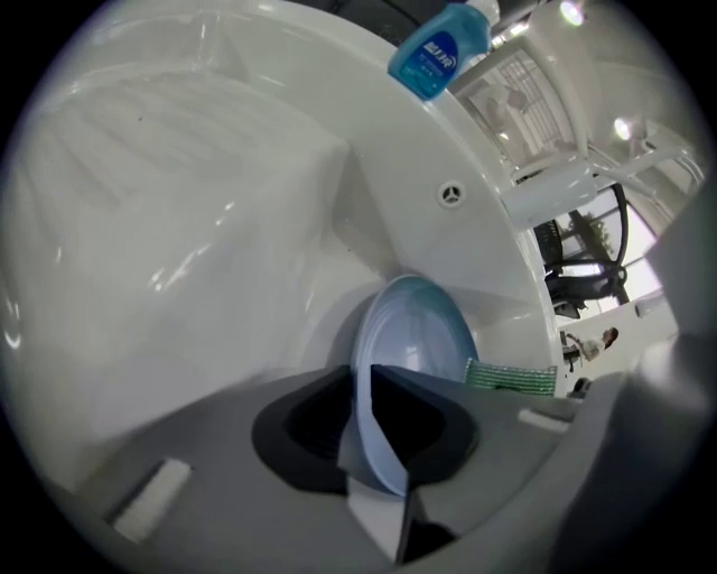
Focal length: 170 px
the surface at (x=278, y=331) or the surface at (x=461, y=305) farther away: surface at (x=461, y=305)
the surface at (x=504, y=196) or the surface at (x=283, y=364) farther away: surface at (x=504, y=196)
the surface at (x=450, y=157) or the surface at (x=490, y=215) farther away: surface at (x=490, y=215)
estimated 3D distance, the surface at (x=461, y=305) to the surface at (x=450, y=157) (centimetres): 22.2
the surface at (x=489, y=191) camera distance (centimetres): 12.2
